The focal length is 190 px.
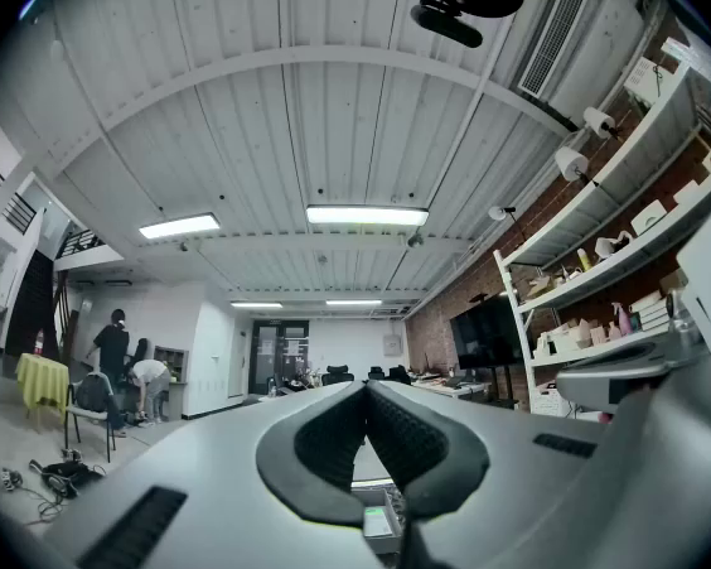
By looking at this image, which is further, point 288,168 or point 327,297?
point 327,297

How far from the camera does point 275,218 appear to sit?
2267 mm

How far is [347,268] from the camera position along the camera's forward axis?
3465mm

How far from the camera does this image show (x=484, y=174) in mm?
1677

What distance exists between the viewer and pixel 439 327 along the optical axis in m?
3.687

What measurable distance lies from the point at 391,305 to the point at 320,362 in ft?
8.058

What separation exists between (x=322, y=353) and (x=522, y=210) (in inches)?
202.41

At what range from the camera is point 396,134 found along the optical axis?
1.393m

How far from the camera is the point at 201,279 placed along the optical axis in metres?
3.508

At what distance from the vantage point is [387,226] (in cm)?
247.9

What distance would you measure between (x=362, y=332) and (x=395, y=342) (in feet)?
3.229

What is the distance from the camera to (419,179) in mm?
1813

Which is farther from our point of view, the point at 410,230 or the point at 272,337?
the point at 272,337

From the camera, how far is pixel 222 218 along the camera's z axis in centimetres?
214.3

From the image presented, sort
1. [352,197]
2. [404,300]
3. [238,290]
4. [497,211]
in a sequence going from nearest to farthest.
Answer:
[497,211], [352,197], [238,290], [404,300]

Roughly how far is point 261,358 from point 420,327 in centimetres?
444.9

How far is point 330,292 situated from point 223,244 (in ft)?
8.065

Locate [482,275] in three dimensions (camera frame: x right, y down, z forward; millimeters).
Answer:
(1844, -139, 2456)

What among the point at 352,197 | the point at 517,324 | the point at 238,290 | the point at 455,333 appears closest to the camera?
the point at 517,324

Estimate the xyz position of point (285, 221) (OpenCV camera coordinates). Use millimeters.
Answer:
(-899, -813, 2315)

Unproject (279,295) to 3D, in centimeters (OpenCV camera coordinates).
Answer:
(-176.2, 25.6, 422.4)

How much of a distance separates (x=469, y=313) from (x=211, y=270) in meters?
4.425

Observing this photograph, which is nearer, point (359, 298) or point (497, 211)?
point (497, 211)
